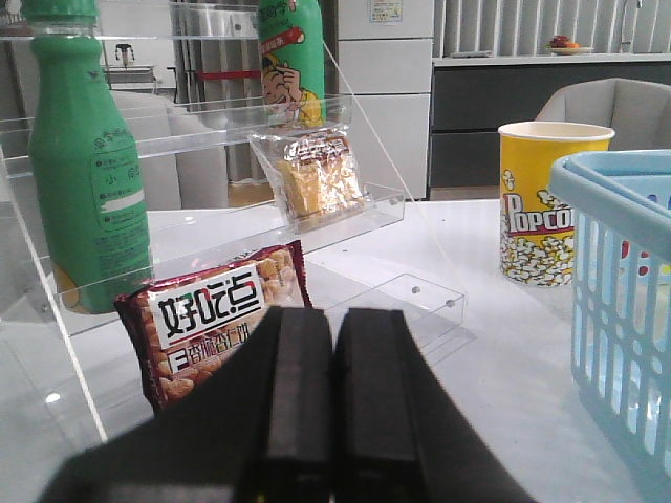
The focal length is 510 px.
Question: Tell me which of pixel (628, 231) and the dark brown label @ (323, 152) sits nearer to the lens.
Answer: pixel (628, 231)

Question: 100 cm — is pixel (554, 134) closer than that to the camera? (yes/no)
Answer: yes

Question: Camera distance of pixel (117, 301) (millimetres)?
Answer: around 329 mm

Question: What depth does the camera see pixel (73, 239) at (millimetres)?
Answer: around 338 mm

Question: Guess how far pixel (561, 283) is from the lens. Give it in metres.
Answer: around 0.604 m

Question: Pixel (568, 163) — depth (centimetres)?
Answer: around 37.2 cm

